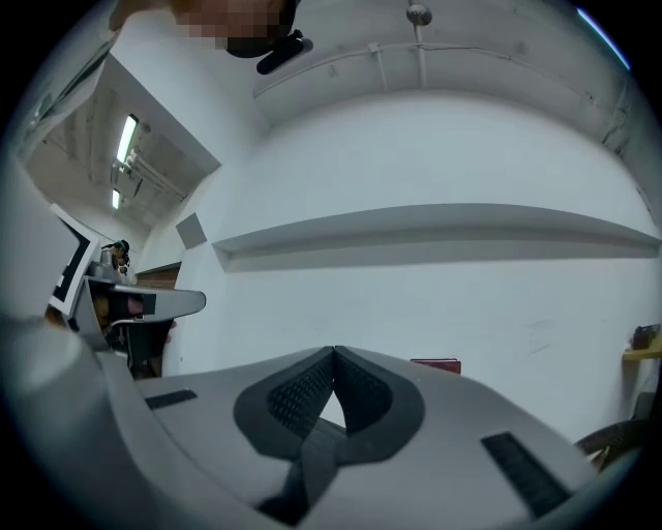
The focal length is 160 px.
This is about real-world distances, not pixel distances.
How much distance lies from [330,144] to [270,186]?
1.489 feet

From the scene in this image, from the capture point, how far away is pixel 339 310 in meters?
0.619

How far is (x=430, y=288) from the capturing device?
528 millimetres

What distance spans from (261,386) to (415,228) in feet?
2.333

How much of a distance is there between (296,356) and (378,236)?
65.8 centimetres

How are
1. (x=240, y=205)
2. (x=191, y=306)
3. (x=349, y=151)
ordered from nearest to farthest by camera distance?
(x=191, y=306), (x=349, y=151), (x=240, y=205)

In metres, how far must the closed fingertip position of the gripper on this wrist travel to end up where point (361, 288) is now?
0.528

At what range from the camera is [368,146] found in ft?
2.276

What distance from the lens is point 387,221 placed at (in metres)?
0.595

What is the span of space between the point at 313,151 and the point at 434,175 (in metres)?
0.719

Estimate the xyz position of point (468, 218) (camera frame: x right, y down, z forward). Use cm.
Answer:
(54.2, -20.0, 49.8)

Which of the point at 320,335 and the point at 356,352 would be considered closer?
the point at 356,352

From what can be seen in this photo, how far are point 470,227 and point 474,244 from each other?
83 mm

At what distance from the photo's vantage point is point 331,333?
59.4cm

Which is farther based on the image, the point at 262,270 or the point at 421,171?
the point at 262,270

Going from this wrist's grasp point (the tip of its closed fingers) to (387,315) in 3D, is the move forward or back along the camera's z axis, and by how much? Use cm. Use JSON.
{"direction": "forward", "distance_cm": 44.5}

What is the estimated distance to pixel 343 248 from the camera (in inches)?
27.92

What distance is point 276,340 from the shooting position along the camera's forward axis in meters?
0.663

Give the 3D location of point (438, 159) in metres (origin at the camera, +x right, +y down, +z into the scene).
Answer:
(0.458, -0.476, 0.526)

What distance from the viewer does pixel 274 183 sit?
0.838 metres

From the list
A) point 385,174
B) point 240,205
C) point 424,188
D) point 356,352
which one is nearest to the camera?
point 356,352

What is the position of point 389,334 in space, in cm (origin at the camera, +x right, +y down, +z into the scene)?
(20.3, 23.9, 52.3)

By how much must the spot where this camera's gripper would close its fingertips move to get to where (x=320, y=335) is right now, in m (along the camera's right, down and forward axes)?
(-0.046, 0.220, 0.499)

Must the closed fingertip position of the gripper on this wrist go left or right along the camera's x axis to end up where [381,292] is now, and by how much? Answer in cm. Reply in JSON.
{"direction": "right", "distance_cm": 19.3}

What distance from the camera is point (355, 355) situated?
9.4 cm

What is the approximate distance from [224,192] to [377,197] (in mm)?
1111

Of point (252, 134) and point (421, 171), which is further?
point (252, 134)
